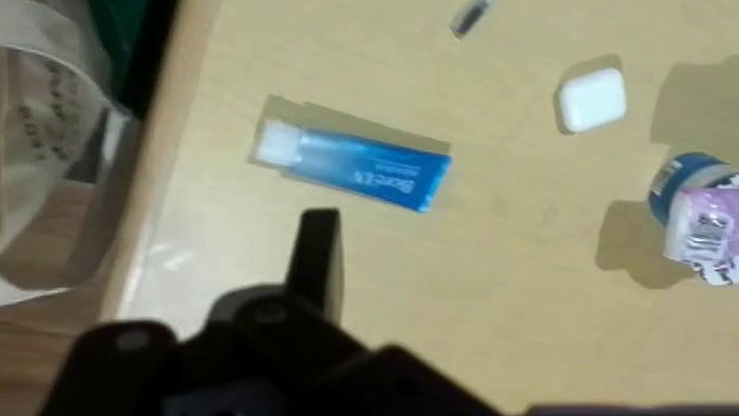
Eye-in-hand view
(1) Compare the surface at (684, 215) with the surface at (458, 344): which one is closer to the camera?
Solution: That would be the surface at (684, 215).
(2) I need to know which is nearer the camera, the surface at (616, 325) or the tube located at (364, 167).
Solution: The tube located at (364, 167).
(3) If I drew a straight line from the surface at (679, 47) to the surface at (342, 47), how long would it be (cm)? Round it.
Solution: Looks like 27 centimetres.
(4) The surface at (342, 47) — depth (cm)? Round it.
Solution: It's roughly 57 centimetres from the lens.
(5) How far back from the lens is the surface at (735, 19) (cm)? Round it.
Solution: Around 61 centimetres.
(6) Checking: how far is the surface at (679, 47) from my camera right now (cm)? Round it.
Solution: Estimated at 61 centimetres.
(7) Along the viewing direction, how far away is the surface at (584, 284) (cm)? Round it.
Solution: Around 69 centimetres.
(8) Roughly how far is the tube located at (364, 167) from the surface at (616, 325) in the actual scene (cm)? Round it.
Solution: Estimated: 30 centimetres.
